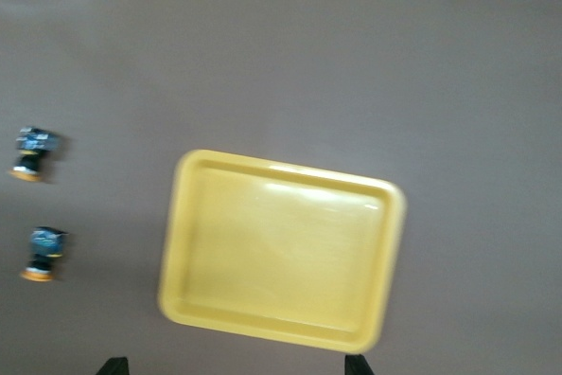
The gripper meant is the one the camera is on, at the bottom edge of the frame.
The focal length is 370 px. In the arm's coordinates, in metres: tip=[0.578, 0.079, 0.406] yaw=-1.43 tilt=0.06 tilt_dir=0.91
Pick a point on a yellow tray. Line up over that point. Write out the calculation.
Yellow tray: at (281, 250)
Going straight down, the gripper lands at: (263, 248)
Offset right in the image ≈ 0.028 m
Offset up in the image ≈ -0.003 m
Image right, in the arm's axes = (cos(yaw), sin(yaw)) = (cos(-1.43), sin(-1.43)) = (0.140, -0.990)
Image up, in the arm's axes = (-sin(yaw), cos(yaw)) = (0.990, 0.140)
Move = offset right × image right + offset up × image up = 0.028 × (0.140, -0.990) + (-0.003) × (0.990, 0.140) = (0.001, -0.028) m
Goal = tip + move = (0.578, 0.079) + (0.001, -0.028) = (0.579, 0.051) m
Distance to move = √(0.001² + (-0.028)²) = 0.028 m
Lined up before the move (within 0.02 m)? 0.028 ≥ 0.02, so no
